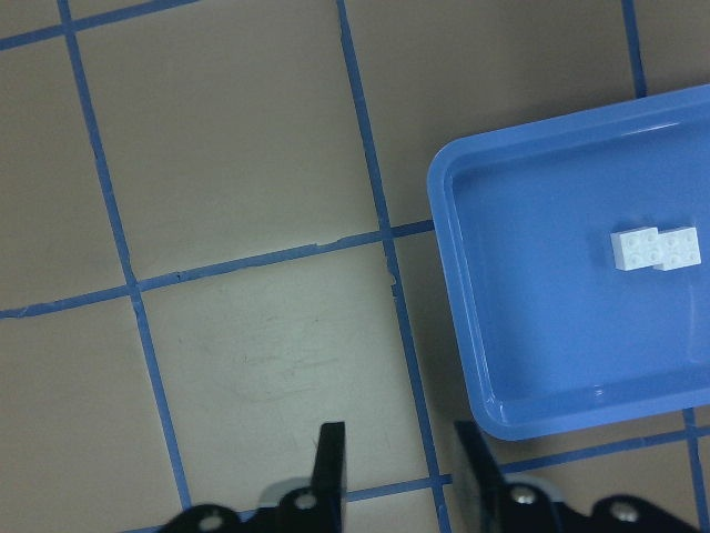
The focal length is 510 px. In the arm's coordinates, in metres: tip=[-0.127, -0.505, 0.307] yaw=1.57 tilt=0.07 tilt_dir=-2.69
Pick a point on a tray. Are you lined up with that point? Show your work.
Tray: at (533, 289)
Spot straight below the gripper: (384, 313)
Gap right in the image ≈ 0.134 m
Gap up in the image ≈ 0.020 m
Image right, in the arm's axes = (cos(yaw), sin(yaw)) = (cos(1.57), sin(1.57)) = (0.001, 1.000)
Image up, in the arm's axes = (-sin(yaw), cos(yaw)) = (-1.000, 0.001)
Move = gap right × image right + gap up × image up = 0.134 × (0.001, 1.000) + 0.020 × (-1.000, 0.001) = (-0.020, 0.134) m
Goal = tip + move = (-0.127, -0.505) + (-0.020, 0.134) = (-0.147, -0.371) m
Length of the move = √((-0.020)² + 0.134²) = 0.135 m
Lined up (within 0.02 m)? 0.135 ≥ 0.02, so no
